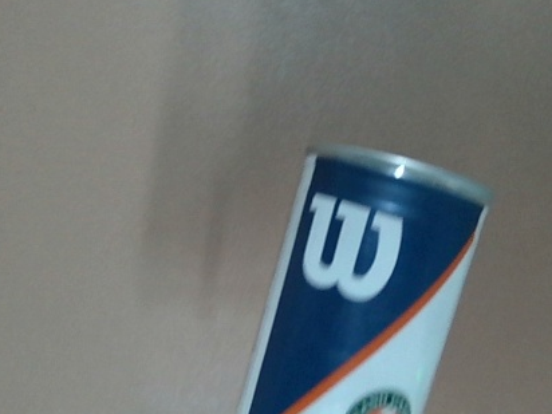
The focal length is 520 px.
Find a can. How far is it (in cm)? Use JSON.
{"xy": [361, 345], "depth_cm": 18.0}
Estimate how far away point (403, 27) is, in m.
0.239
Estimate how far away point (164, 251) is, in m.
0.244
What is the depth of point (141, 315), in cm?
24.7
